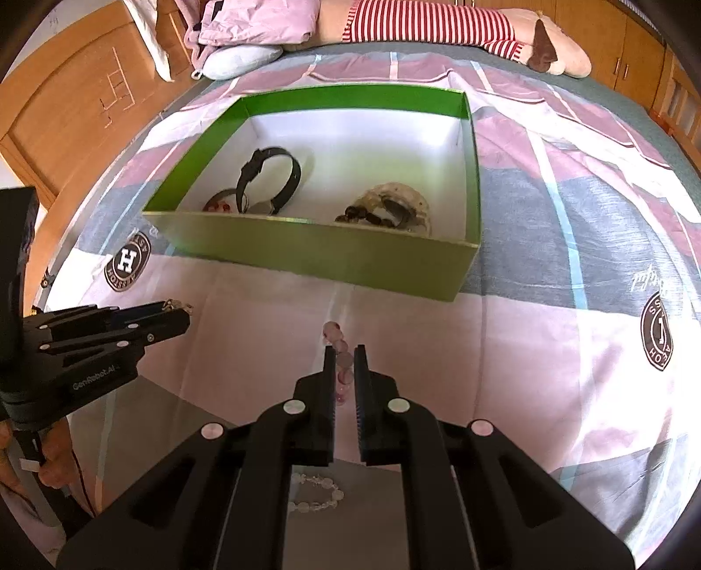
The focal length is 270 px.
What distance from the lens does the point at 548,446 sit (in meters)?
0.125

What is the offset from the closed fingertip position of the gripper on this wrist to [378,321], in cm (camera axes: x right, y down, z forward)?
(2.2, -1.2, 6.1)

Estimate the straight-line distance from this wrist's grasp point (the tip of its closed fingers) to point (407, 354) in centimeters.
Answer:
6.3

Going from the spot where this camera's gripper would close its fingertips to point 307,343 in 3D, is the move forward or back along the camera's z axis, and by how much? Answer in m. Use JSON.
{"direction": "forward", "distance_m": 0.061}

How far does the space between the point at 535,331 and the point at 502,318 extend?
30mm

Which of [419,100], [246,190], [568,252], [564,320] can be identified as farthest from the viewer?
[246,190]

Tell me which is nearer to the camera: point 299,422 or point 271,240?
point 299,422

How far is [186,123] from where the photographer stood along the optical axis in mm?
441

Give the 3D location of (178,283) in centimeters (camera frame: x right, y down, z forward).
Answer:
(-16.8, -0.3, 23.4)

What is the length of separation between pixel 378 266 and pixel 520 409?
0.142 metres

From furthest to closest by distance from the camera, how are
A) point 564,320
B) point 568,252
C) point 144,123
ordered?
point 144,123, point 568,252, point 564,320

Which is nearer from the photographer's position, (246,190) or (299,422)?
(299,422)

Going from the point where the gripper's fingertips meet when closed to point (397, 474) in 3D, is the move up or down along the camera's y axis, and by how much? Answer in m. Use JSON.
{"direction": "down", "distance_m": 0.083}

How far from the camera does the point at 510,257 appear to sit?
195 mm

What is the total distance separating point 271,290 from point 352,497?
0.167 m

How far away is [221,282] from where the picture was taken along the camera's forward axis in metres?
0.226

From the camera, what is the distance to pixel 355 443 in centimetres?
15.4

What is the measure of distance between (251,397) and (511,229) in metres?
0.257

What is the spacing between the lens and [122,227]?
1.002 feet

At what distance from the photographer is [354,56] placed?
1.517ft

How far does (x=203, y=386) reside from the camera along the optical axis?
184 mm

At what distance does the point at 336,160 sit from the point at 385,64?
0.378 metres

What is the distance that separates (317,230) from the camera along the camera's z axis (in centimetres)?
15.1

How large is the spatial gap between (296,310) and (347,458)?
0.114 meters

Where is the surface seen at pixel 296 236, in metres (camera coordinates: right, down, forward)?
(-0.030, -0.031, 0.163)

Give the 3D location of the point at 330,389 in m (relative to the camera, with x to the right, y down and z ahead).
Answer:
(-0.005, 0.035, 0.088)

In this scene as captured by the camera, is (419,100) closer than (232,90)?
Yes
